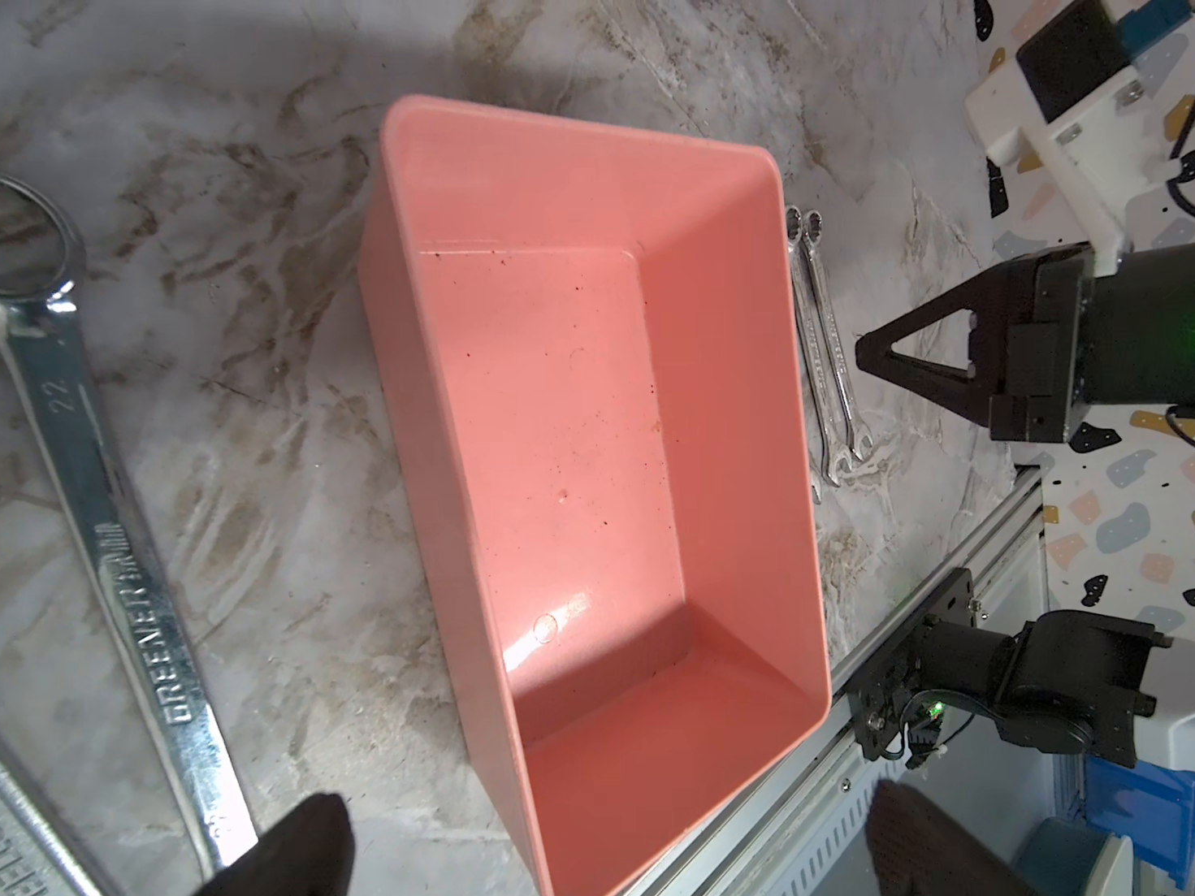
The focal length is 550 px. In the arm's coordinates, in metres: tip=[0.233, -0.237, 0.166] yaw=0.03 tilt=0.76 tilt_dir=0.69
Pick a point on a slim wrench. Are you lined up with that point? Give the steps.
Slim wrench: at (32, 319)
Where the gripper would land if lowered straight down: (380, 631)
Gap right in the image: about -0.093 m
Gap up in the image: about 0.099 m
Image right, in the arm's axes = (cos(yaw), sin(yaw)) = (cos(0.03), sin(0.03)) = (1.000, 0.030)
Image up, in the arm's axes = (-sin(yaw), cos(yaw)) = (-0.030, 1.000)
Move = gap right * image right + gap up * image up = -0.093 * (1.000, 0.030) + 0.099 * (-0.030, 1.000) = (-0.096, 0.096) m
Goal = tip + move = (0.233, -0.237) + (-0.096, 0.096) = (0.137, -0.141) m
Length of the move = sqrt((-0.096)^2 + 0.096^2) = 0.136 m
Lined up (within 0.02 m)? 0.136 >= 0.02, so no
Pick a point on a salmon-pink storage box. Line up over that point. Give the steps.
Salmon-pink storage box: at (573, 255)
Where the gripper would land if lowered straight down: (380, 631)
Gap right in the image: about 0.085 m
Gap up in the image: about 0.154 m
Image right, in the arm's axes = (cos(yaw), sin(yaw)) = (cos(0.03), sin(0.03)) = (1.000, 0.030)
Image up, in the arm's axes = (-sin(yaw), cos(yaw)) = (-0.030, 1.000)
Move = gap right * image right + gap up * image up = 0.085 * (1.000, 0.030) + 0.154 * (-0.030, 1.000) = (0.080, 0.157) m
Goal = tip + move = (0.233, -0.237) + (0.080, 0.157) = (0.313, -0.080) m
Length of the move = sqrt(0.080^2 + 0.157^2) = 0.176 m
Already lined up (within 0.02 m)? 0.176 >= 0.02, so no
